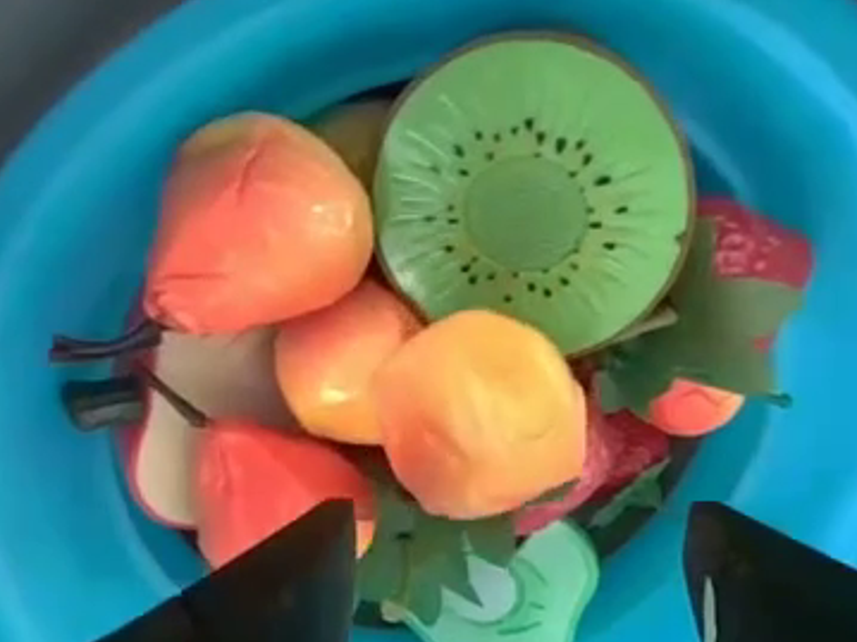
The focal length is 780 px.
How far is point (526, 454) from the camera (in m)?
0.110
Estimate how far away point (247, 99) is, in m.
0.104
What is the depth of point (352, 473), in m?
0.132
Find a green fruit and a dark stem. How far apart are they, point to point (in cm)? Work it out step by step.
Green fruit: at (535, 168), depth ≈ 10.8 cm
Dark stem: at (75, 349), depth ≈ 11.8 cm
Gap in the image plane ≈ 7.4 cm
Depth gap = 11.8 − 10.8 = 1.0 cm
Straight-line distance = √(gap in the image plane² + depth gap²) = √(7.4² + 1.0²) = 7.5 cm
